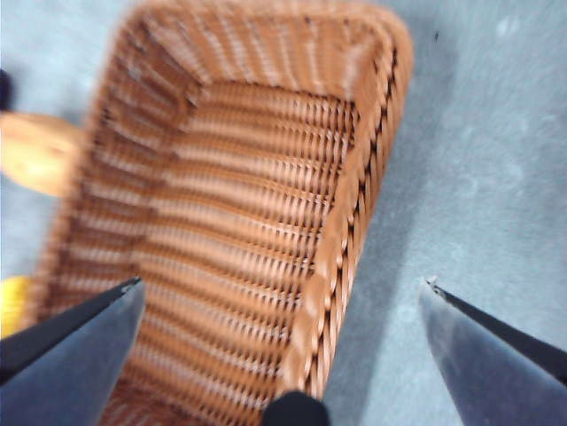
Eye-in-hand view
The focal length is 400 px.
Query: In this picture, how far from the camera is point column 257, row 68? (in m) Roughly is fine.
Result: 0.26 metres
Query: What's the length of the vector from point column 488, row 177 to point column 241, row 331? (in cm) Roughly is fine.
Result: 18 centimetres
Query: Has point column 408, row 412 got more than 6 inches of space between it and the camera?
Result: Yes
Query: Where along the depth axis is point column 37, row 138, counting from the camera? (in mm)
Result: 281 millimetres
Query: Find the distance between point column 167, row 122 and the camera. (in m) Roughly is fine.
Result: 0.28 metres
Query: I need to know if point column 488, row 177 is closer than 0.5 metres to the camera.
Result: Yes
